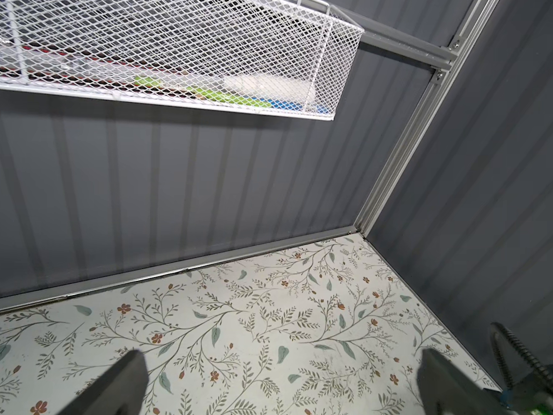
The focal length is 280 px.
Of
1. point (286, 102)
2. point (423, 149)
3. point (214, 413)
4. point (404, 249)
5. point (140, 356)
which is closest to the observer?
point (140, 356)

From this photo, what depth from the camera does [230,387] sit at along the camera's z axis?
422mm

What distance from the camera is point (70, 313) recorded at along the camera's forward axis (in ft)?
1.44

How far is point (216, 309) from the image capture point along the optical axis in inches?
20.07

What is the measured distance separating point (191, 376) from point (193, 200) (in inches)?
10.53

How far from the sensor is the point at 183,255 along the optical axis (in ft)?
1.95

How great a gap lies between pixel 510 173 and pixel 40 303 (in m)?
0.86

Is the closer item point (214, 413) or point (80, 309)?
point (214, 413)

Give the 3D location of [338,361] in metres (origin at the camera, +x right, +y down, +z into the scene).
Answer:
(0.112, 0.257, 0.501)

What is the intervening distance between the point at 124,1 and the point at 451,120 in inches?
25.90

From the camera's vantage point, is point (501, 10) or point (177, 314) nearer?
point (177, 314)

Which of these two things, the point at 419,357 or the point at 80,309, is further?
the point at 419,357

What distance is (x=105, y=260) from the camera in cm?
50.6

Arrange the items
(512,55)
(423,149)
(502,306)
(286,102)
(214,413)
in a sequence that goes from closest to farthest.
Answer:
(286,102) < (214,413) < (512,55) < (502,306) < (423,149)

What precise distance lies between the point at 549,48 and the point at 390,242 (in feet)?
1.64

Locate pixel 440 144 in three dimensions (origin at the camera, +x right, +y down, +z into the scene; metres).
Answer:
(0.389, -0.140, 0.657)

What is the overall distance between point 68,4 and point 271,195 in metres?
0.44

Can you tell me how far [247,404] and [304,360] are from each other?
0.390 ft

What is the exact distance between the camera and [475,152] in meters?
0.59

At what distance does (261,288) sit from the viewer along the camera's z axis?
0.57m

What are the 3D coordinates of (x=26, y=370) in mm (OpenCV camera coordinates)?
(-328, 199, 372)

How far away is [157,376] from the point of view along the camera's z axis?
0.41 metres

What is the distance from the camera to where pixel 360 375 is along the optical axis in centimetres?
49.0
